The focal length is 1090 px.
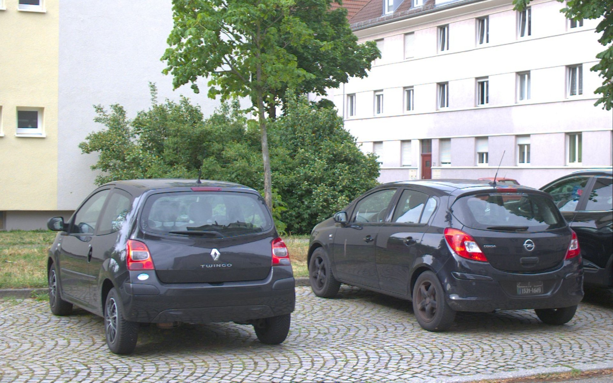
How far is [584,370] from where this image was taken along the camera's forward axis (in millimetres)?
9277

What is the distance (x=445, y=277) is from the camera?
1069cm

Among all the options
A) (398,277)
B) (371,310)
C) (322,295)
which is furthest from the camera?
(322,295)

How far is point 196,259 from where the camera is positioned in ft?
30.1

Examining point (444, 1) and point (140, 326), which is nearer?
point (140, 326)

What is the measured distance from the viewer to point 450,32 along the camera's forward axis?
193 feet

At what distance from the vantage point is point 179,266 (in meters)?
9.12

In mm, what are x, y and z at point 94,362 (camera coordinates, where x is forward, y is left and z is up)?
(9080, 1746, -1439)

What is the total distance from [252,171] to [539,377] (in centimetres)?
1415

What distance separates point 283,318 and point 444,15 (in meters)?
50.6

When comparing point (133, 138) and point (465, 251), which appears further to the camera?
point (133, 138)

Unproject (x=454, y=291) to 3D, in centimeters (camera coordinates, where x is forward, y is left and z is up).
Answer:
(1052, -144, -100)

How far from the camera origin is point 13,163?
951 inches

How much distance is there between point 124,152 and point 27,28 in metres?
3.50

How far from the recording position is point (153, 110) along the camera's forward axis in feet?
83.4

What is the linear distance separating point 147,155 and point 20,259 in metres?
6.56

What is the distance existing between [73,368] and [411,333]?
11.5ft

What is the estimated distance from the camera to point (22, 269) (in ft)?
49.1

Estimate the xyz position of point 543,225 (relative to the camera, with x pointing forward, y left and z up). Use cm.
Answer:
(1115, -244, -39)

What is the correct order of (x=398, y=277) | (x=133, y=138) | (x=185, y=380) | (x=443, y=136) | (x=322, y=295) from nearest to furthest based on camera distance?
(x=185, y=380)
(x=398, y=277)
(x=322, y=295)
(x=133, y=138)
(x=443, y=136)

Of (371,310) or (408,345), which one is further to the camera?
(371,310)

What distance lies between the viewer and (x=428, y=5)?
203 feet

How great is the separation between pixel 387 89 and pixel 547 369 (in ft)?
184
